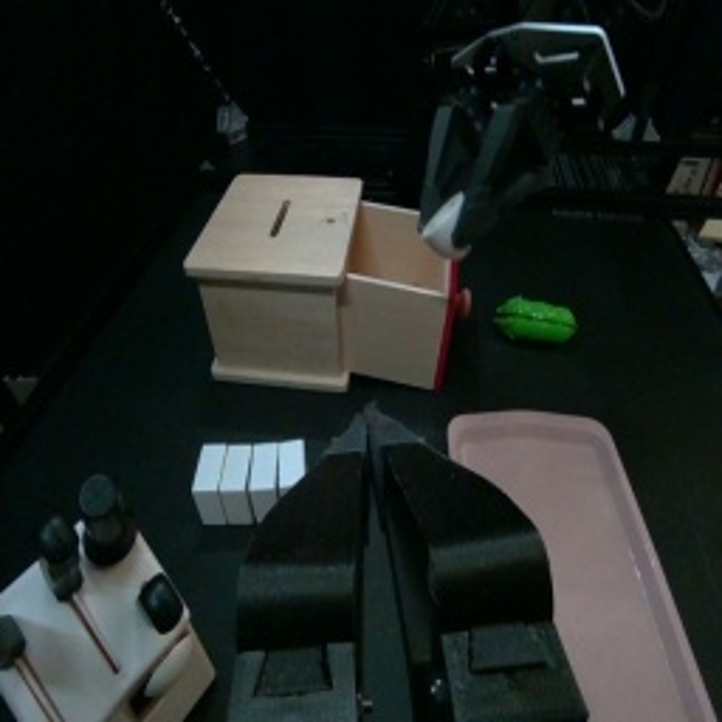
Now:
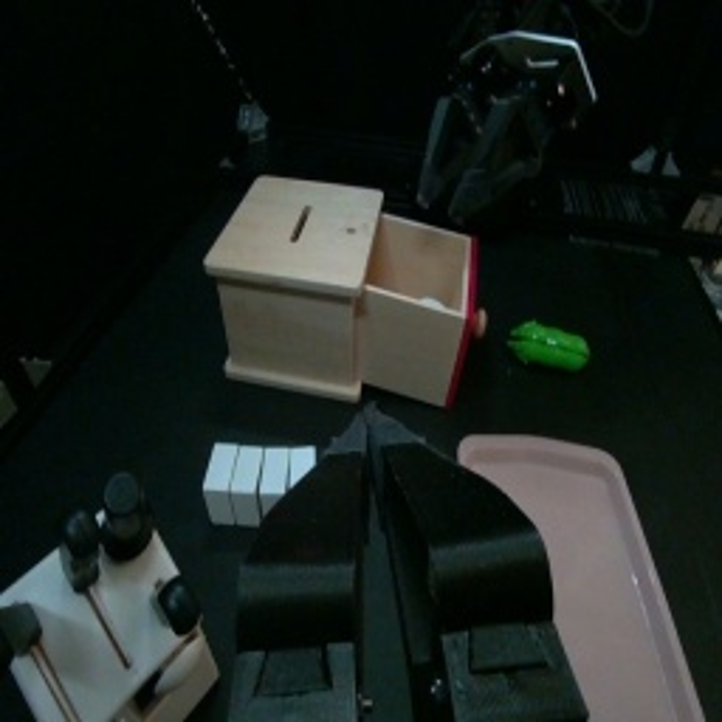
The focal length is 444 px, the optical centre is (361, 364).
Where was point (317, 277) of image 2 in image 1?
[297, 270]
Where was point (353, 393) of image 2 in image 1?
[341, 384]
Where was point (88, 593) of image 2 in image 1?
[72, 601]
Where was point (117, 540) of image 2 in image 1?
[98, 545]
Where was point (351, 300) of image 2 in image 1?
[333, 290]
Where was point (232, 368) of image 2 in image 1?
[219, 369]
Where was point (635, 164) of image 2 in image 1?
[616, 133]
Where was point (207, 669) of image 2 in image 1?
[202, 670]
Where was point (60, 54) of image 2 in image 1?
[28, 66]
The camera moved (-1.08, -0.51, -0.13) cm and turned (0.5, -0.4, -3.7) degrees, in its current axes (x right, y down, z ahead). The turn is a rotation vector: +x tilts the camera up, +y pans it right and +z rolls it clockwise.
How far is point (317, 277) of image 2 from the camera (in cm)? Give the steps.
Match in image 1: (297, 270)
Lens distortion: small, but non-square pixels can throw off triangulation
Depth ≈ 41.3 cm
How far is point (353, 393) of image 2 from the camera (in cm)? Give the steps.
Match in image 1: (341, 384)
Lens distortion: small
Without the rotation = (341, 384) rotated by (-0.5, 0.4, 3.7) degrees = (343, 387)
Parallax in x = 343 - 353 = -10 px
Pixels from centre = 343 - 361 = -18 px
Depth = (focal length · move right - pixels from centre · move ahead) / parallax = (444 · (-1.08) - (-18) · (-0.13)) / (-10) = (-479.52 - 2.34) / (-10) = -481.86 / (-10) = 48.2 cm
